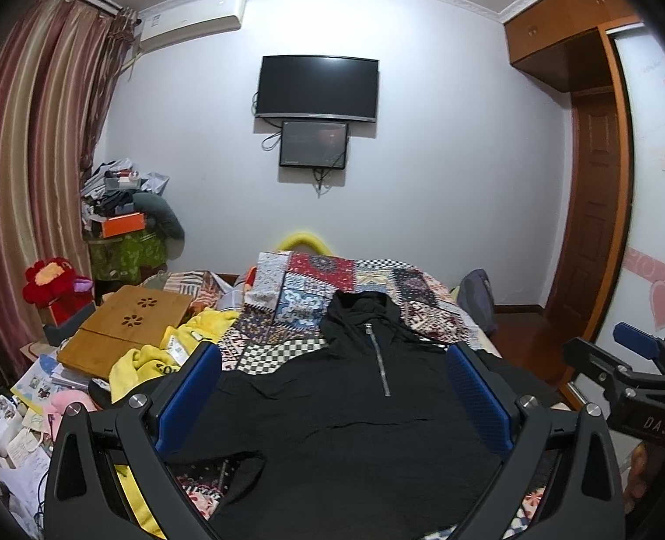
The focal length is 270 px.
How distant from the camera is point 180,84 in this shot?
127.6cm

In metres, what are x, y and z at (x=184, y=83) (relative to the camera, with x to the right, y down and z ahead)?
(-0.994, -1.254, 1.278)

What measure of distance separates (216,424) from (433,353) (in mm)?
478

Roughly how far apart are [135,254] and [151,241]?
18.7 cm

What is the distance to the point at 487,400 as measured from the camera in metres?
0.076

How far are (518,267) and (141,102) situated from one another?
10.296 feet

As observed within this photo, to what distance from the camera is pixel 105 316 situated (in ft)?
2.068

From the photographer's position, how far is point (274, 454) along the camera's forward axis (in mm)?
325

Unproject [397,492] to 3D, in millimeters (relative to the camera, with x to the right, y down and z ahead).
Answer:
(85, 292, 255)

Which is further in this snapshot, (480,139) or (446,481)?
(480,139)

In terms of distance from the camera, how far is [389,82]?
1340 millimetres

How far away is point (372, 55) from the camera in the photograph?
127.1 centimetres

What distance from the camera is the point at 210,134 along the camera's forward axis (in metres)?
1.425

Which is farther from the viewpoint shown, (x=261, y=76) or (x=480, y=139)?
(x=480, y=139)

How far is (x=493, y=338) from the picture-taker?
1580 mm

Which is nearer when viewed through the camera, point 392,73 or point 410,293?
point 410,293

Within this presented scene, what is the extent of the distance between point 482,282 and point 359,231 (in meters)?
0.907

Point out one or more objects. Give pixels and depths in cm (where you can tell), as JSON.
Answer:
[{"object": "zip", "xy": [380, 362], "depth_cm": 52.7}, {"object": "hoodie", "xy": [333, 423], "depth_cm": 37.9}, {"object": "bed cover", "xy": [368, 287]}, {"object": "smaller screen", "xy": [313, 144], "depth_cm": 141.6}, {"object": "towel", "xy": [180, 349], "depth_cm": 49.2}, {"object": "television", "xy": [318, 88], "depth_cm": 129.9}]
